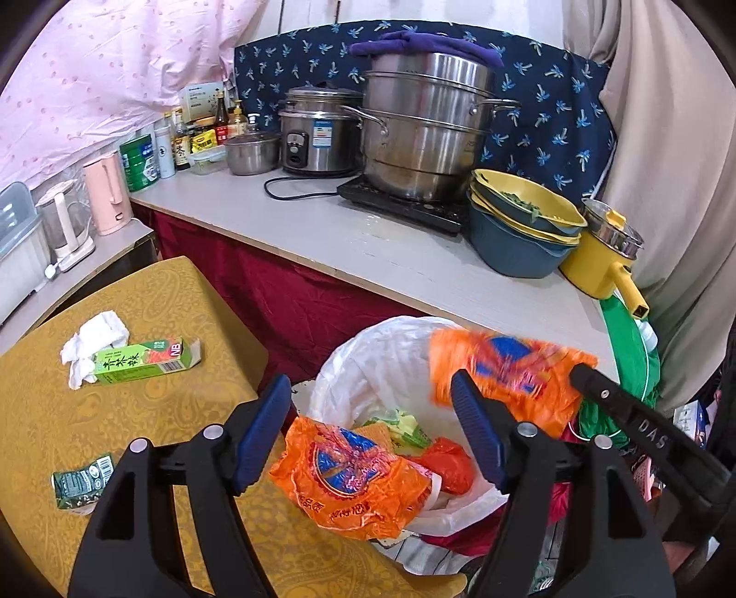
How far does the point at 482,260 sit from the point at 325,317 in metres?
0.376

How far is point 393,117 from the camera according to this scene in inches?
17.31

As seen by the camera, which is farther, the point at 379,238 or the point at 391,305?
the point at 379,238

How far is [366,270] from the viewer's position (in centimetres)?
43.0

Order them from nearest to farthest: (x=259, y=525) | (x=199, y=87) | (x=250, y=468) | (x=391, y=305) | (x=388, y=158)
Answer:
(x=250, y=468), (x=259, y=525), (x=391, y=305), (x=388, y=158), (x=199, y=87)

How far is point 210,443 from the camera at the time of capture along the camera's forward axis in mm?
67

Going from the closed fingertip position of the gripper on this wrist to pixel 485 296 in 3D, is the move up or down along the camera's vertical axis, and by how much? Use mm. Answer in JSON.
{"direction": "up", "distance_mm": 39}

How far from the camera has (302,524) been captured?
0.620 feet

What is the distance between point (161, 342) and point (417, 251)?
42.7cm

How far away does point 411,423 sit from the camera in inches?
17.73

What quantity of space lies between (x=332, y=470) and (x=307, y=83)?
111.9cm

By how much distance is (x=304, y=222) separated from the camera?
530 mm

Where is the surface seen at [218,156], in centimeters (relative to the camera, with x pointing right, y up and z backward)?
(-50.1, 47.1, -75.7)

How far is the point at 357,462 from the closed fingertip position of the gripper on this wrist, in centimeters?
12.8

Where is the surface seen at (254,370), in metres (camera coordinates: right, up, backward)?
(-0.316, -0.200, -0.718)

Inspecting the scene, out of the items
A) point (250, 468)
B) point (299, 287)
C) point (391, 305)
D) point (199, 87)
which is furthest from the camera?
point (199, 87)

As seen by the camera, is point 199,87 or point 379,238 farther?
point 199,87

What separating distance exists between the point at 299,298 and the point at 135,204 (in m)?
0.692

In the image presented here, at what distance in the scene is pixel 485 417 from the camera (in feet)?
0.271

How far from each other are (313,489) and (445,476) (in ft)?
0.609

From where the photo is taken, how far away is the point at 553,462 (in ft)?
0.183

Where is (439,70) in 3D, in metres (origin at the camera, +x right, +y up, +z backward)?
(0.120, 0.389, -0.356)

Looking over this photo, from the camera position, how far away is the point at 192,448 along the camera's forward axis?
63 millimetres

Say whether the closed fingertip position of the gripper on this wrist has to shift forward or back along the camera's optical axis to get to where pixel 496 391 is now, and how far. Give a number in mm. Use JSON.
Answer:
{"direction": "forward", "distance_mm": 64}

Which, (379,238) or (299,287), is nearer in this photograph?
(379,238)

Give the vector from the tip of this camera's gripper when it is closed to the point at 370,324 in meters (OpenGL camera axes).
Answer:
(0.004, -0.020, -0.474)

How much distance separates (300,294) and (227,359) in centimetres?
34.8
